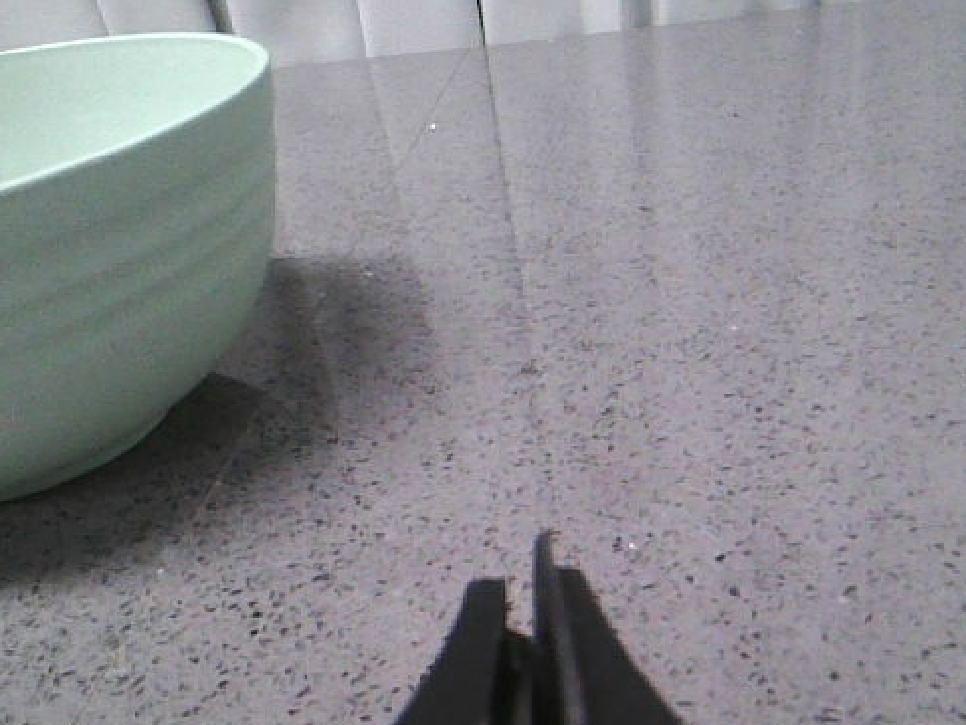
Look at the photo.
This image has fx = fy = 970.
Operator: Forward gap along the approach axis between gripper tips and the bowl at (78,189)?
Robot: Around 108 millimetres
Operator: For the bowl, what's the left/right correction for the gripper?
Robot: Left by 94 millimetres
